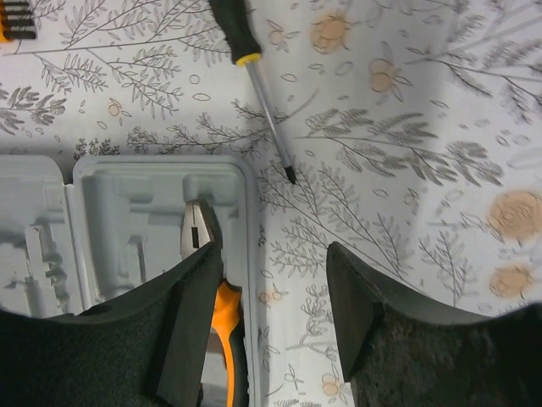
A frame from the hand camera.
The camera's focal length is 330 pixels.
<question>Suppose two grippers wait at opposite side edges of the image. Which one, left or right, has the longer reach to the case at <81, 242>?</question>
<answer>right</answer>
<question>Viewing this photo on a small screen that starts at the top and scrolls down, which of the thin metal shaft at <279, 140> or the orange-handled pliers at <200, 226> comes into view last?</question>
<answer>the orange-handled pliers</answer>
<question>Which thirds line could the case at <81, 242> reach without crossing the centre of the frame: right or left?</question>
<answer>left</answer>
